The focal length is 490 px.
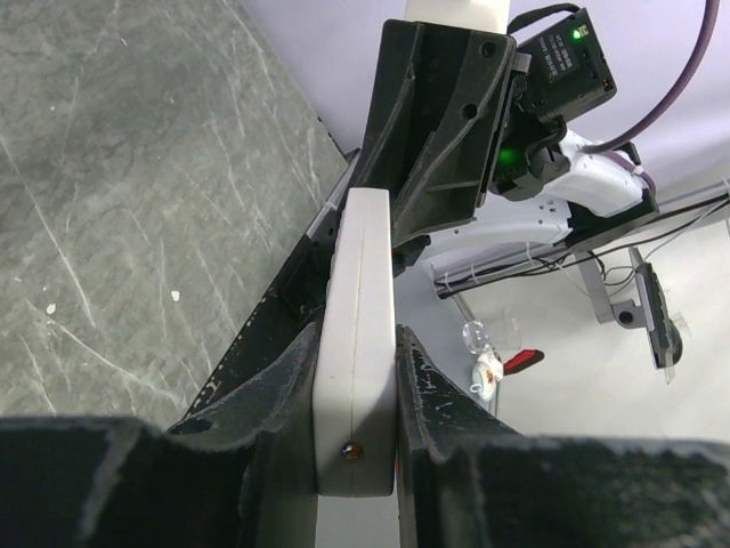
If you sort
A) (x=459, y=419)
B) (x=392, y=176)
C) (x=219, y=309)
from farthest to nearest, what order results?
(x=219, y=309), (x=392, y=176), (x=459, y=419)

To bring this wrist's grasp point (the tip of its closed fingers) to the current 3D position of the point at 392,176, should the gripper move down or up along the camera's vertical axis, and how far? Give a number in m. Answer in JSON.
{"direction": "up", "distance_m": 0.072}

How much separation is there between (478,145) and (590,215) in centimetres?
36.7

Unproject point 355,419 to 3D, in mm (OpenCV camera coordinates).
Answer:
(-1, 23, 79)

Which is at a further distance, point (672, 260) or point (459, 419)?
point (672, 260)

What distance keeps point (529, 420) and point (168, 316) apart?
1178mm

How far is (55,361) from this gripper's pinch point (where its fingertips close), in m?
0.300

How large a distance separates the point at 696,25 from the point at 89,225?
0.777 meters

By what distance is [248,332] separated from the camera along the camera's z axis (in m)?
0.508

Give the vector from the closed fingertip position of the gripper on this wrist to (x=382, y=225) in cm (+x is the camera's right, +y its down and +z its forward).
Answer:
(0.7, -3.6, 3.3)

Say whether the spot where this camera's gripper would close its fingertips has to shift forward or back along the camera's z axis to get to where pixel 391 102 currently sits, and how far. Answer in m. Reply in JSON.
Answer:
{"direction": "forward", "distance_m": 0.111}

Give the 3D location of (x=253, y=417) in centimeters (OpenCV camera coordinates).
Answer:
(-1.8, 2.3, 8.0)

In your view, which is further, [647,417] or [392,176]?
[647,417]

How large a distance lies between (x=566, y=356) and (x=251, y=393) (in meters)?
1.262

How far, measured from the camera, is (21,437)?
1.34 inches

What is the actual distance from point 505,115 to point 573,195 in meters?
0.261

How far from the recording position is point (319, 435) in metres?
0.071

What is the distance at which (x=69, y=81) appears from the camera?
43.3cm

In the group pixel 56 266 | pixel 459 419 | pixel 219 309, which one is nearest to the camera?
pixel 459 419

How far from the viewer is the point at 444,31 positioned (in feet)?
0.851

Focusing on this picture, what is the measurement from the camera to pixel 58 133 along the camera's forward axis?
410 mm

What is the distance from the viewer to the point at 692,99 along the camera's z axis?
712 mm

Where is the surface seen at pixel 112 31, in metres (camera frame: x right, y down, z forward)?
(-0.248, -0.238, 0.490)

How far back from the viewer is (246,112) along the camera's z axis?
2.058 feet

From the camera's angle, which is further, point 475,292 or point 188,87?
point 475,292

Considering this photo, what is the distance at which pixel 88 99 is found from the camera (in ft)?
1.452

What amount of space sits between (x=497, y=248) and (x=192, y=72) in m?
0.576
